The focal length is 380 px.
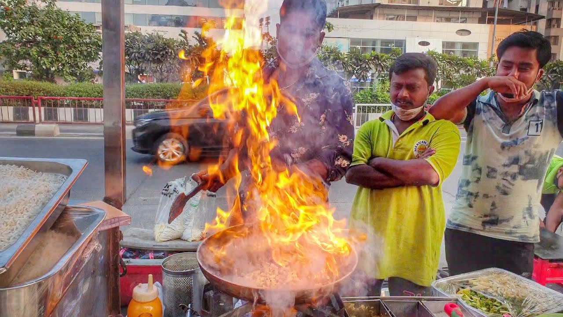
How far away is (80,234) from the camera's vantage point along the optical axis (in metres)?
2.15

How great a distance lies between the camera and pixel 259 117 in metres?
2.77

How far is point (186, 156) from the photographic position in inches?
444

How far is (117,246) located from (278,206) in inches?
52.8

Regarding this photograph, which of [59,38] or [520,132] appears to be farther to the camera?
[59,38]

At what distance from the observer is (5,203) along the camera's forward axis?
194cm

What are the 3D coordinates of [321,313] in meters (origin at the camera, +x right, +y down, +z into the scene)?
(0.19, 0.73, 1.77)

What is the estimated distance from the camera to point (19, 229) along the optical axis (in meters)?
1.75

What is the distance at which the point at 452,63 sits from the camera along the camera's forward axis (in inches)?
846

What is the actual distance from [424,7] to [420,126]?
4169 cm

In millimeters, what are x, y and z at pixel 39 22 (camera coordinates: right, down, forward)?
(-9805, -5522, 15266)

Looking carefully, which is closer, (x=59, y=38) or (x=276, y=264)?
(x=276, y=264)

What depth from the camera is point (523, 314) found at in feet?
7.45

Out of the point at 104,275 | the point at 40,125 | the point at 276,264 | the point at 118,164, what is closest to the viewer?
the point at 276,264

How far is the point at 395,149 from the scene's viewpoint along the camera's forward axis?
2807mm

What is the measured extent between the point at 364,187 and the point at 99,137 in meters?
13.9

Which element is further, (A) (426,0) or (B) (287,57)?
(A) (426,0)

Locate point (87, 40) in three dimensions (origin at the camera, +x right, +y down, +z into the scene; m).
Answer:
(-8.68, -5.29, 16.86)

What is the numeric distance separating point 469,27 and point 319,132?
40.8 meters

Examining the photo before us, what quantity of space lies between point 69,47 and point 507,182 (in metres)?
18.5

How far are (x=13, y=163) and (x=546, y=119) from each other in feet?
12.3

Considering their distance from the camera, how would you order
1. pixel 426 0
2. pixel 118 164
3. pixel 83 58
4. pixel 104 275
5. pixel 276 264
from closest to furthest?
1. pixel 276 264
2. pixel 104 275
3. pixel 118 164
4. pixel 83 58
5. pixel 426 0

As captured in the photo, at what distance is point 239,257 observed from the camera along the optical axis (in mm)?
2191
